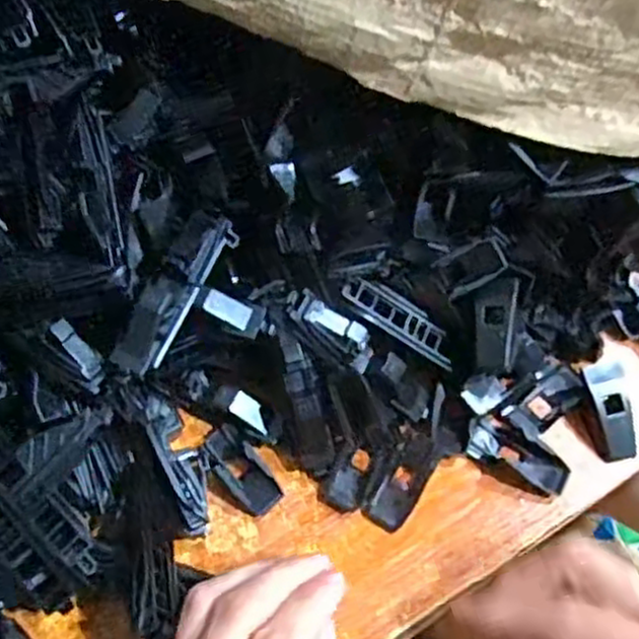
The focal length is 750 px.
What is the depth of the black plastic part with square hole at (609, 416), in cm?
32.2
